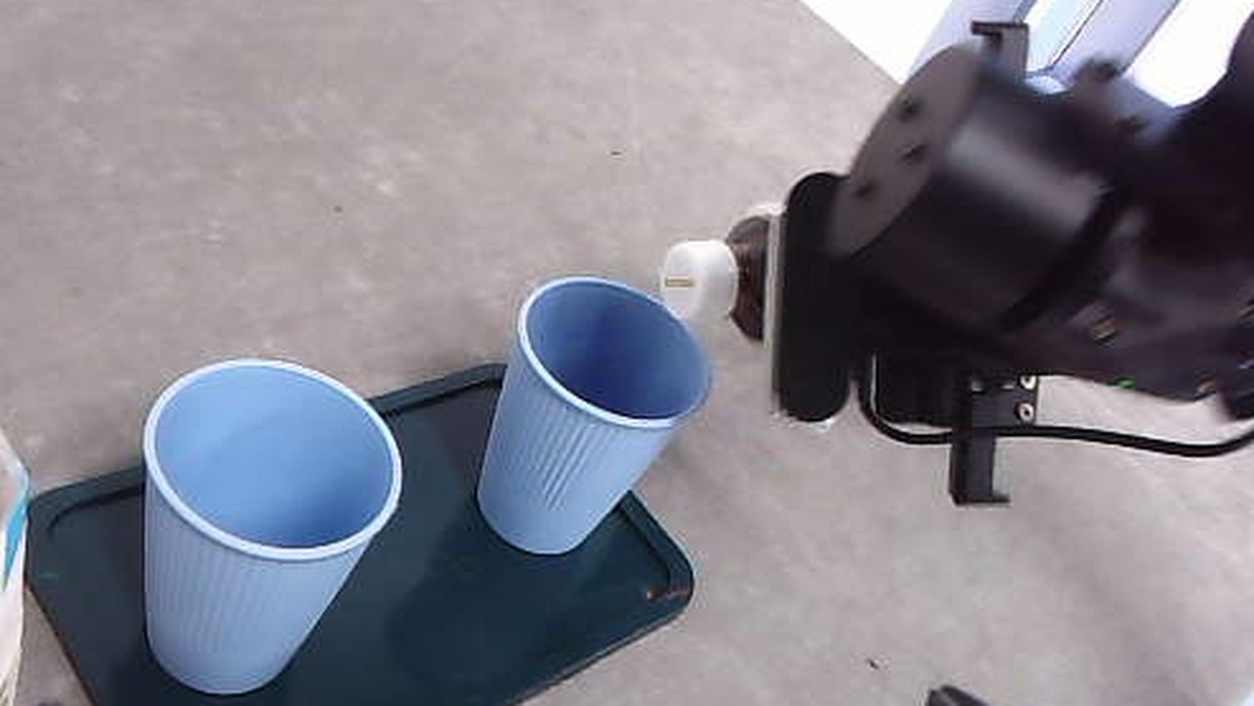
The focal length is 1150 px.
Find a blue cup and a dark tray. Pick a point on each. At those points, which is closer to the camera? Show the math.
Blue cup: at (272, 468), depth ≈ 42.5 cm
Dark tray: at (453, 626), depth ≈ 48.9 cm
Comparison: 42.5 < 48.9
Closer to the camera: blue cup
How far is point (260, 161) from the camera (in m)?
0.658
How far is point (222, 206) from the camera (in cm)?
62.0
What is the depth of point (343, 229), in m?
0.643
